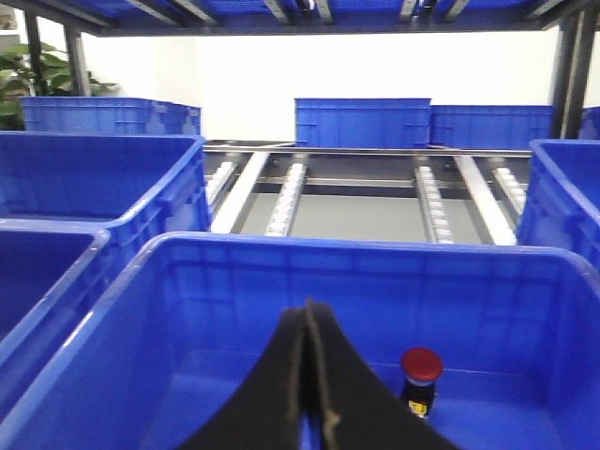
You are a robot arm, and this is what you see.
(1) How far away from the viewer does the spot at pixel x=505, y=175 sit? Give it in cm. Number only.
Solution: 105.2
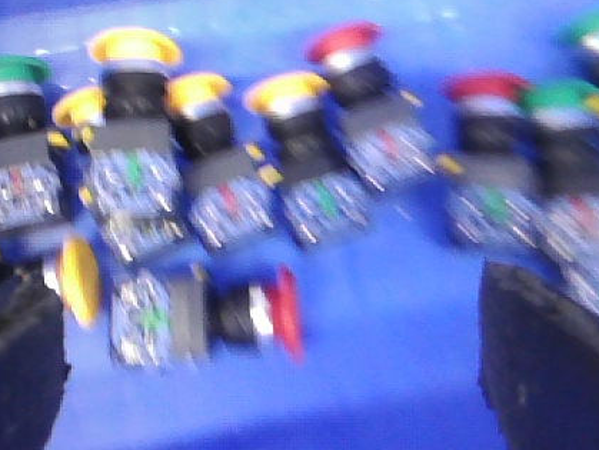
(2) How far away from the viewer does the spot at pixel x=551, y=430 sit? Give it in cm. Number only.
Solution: 9.6
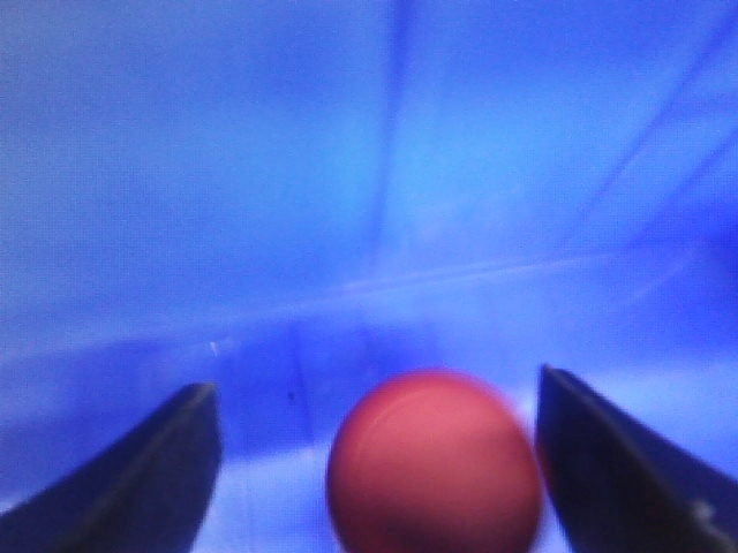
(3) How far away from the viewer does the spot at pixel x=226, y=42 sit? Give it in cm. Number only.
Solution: 9.3
